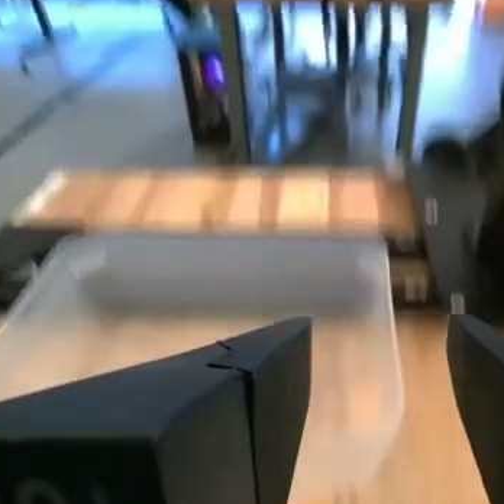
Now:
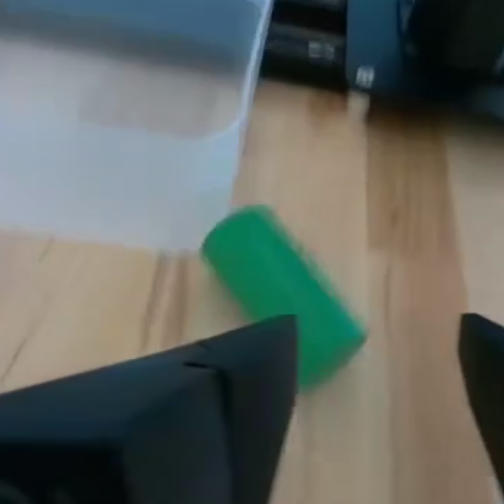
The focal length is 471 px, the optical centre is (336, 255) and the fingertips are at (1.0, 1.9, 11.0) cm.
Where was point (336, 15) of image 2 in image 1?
[417, 253]
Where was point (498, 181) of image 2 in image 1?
out of view
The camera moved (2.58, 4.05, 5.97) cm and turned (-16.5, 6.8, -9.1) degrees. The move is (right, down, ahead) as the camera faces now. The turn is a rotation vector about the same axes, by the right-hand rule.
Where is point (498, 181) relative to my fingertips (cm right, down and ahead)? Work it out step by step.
In image 1: out of view, so can't triangulate
Depth ≈ 23.1 cm
Right of the camera = (x - centre x) · depth / focal length = (498 - 336) · 23.1 / 471 = 7.9 cm
Down from the camera = (y - centre y) · depth / focal length = (181 - 255) · 23.1 / 471 = -3.6 cm
From the fingertips = (right, down, depth) - fingertips = (7.9, -3.6, 23.1) - (1.0, 1.9, 11.0) = (6.9, -5.5, 12.1) cm
Between the fingers? no
